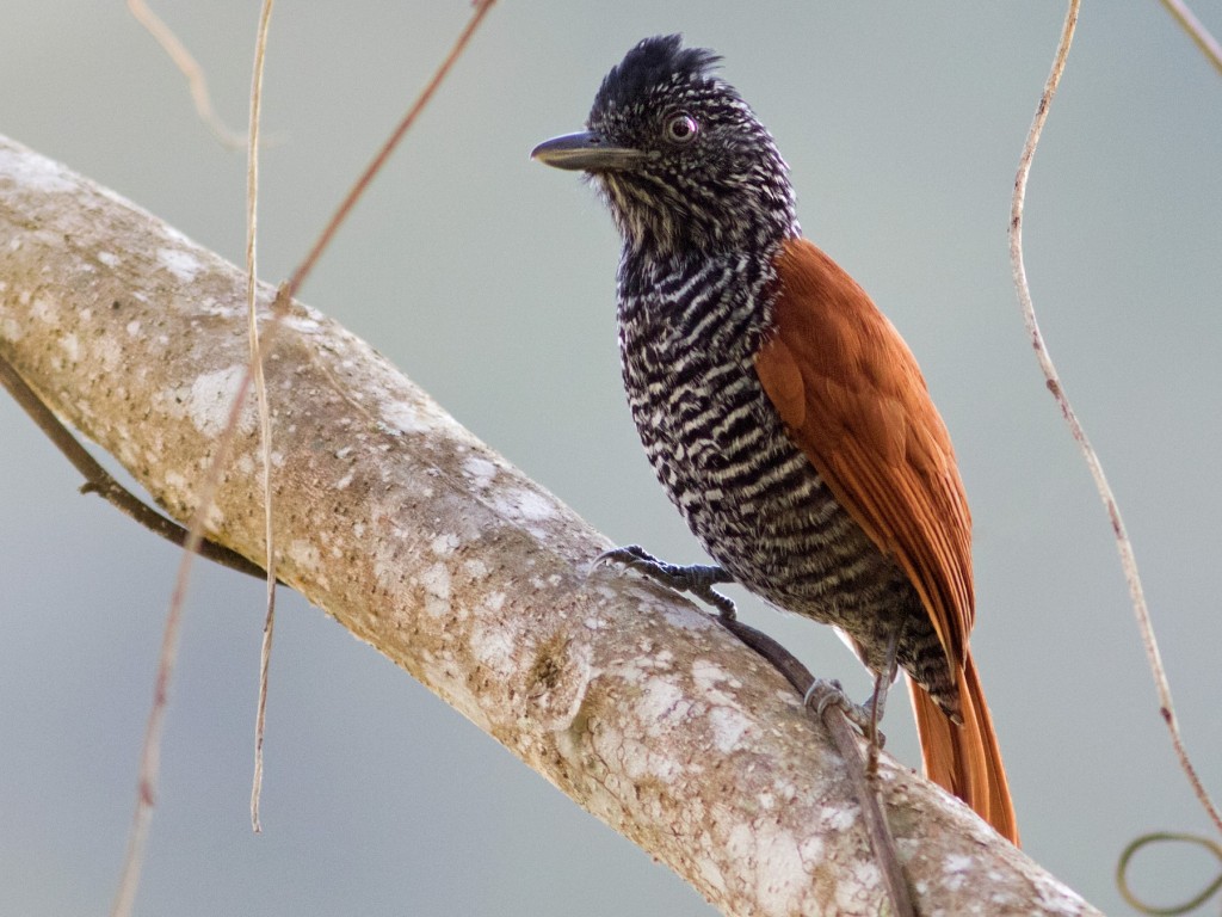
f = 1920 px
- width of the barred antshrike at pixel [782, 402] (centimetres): 6
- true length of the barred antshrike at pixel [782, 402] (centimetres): 14
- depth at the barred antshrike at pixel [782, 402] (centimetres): 31
